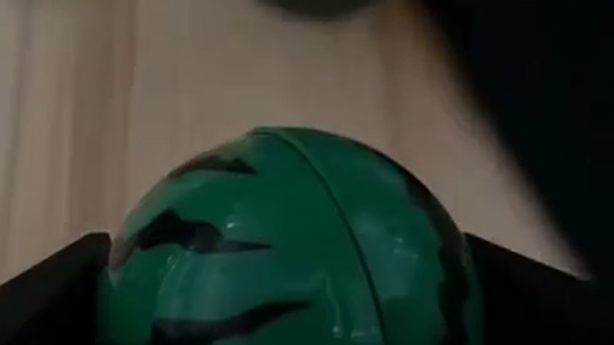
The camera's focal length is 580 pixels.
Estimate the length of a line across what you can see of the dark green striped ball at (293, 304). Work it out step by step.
True size ≈ 5.6 cm
Endpoints: (96, 304), (482, 304)
Size in pixels = 482 - 96 = 386 px
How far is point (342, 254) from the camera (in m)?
0.074
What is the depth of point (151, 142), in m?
0.259
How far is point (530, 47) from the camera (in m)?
0.262
